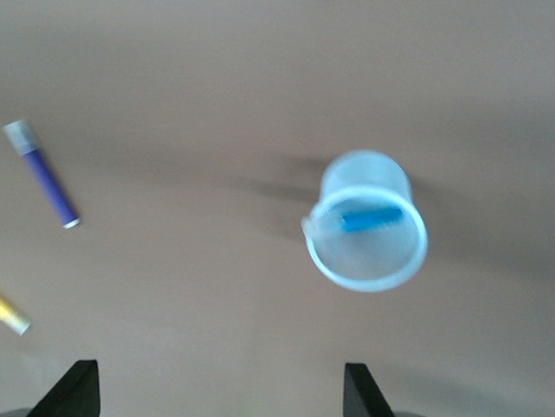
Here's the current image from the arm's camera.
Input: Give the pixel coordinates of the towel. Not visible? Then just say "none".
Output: none
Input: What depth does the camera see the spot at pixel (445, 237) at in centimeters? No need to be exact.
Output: Maybe 42 cm.
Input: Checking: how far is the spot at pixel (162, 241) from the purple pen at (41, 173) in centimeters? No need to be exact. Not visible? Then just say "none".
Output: Just about 16 cm.
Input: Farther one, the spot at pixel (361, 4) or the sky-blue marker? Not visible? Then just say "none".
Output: I think the sky-blue marker.
